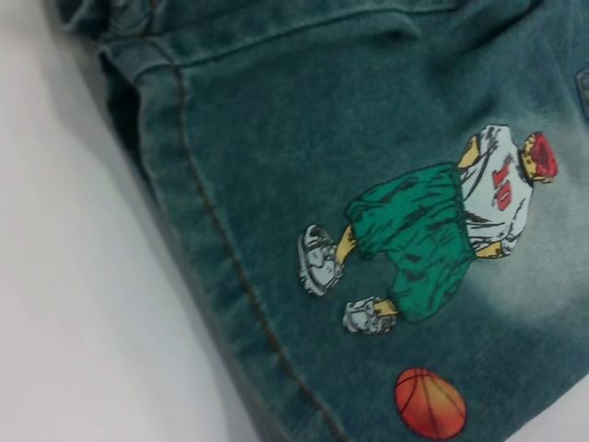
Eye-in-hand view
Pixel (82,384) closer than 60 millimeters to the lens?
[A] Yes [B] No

[B] No

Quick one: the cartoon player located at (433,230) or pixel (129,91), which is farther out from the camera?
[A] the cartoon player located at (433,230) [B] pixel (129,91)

[A] the cartoon player located at (433,230)

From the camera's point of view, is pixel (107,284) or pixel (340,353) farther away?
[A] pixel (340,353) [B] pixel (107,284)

[A] pixel (340,353)

